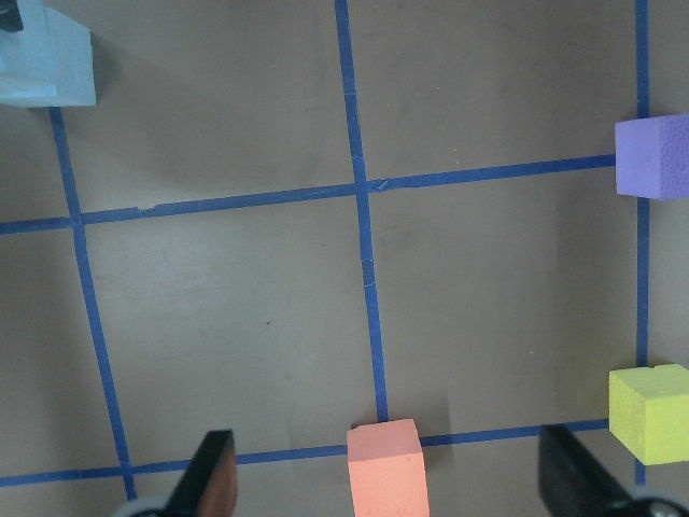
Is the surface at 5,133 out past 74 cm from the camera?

No.

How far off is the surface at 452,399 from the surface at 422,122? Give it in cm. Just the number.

25

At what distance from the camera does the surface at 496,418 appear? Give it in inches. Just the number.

18

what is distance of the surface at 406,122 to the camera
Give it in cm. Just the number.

41

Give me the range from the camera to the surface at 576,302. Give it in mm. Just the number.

437

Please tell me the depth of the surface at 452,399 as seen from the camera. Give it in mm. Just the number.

454

